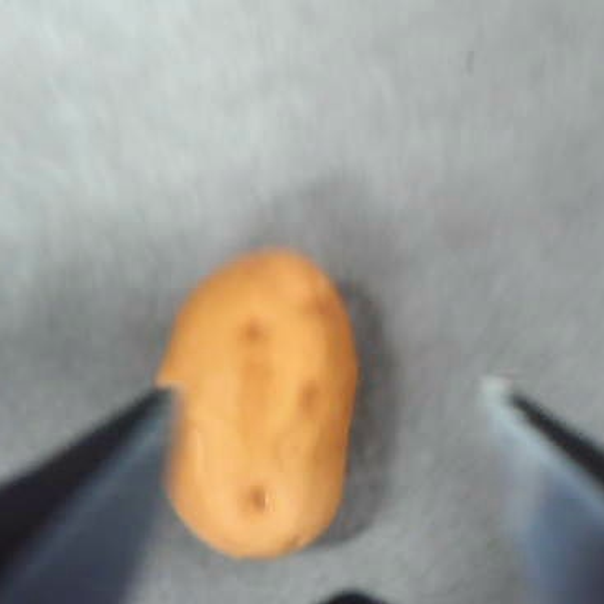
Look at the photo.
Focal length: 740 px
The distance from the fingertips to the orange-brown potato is 8 centimeters.
